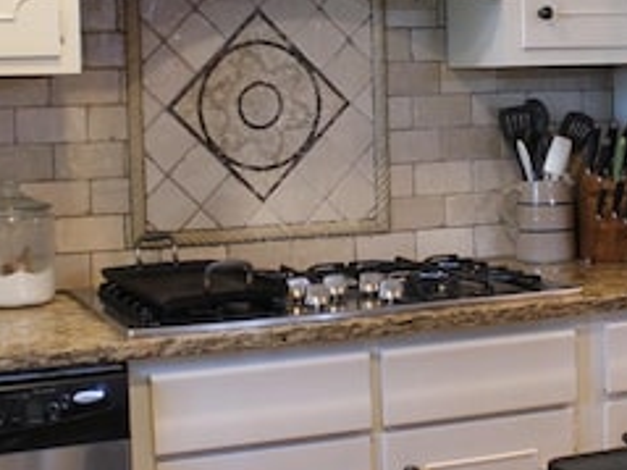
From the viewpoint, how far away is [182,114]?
10.1 ft

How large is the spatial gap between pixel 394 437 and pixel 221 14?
1.06 meters

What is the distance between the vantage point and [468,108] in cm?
333

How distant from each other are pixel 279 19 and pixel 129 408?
109 centimetres

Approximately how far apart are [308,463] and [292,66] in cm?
100

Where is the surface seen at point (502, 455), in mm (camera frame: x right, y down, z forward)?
(375, 436, 2717)

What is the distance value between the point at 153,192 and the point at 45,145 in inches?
10.1

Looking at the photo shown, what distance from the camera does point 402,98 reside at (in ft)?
10.7

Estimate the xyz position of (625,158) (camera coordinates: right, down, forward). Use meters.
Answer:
(0.76, -0.18, 3.28)

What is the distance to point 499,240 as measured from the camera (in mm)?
3373

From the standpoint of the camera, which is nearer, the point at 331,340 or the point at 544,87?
the point at 331,340

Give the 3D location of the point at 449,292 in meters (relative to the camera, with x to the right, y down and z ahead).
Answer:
(0.28, 0.12, 2.81)

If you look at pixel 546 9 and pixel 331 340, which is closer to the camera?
pixel 331 340

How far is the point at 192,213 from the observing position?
3.09 meters

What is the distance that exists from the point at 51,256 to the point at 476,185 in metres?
1.08

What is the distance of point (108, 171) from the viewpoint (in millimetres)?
3014

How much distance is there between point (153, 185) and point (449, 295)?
72 cm

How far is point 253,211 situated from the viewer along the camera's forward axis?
10.3 ft

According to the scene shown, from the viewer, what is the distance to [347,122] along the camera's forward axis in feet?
10.5

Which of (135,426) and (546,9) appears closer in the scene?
(135,426)

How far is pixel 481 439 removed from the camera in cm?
270
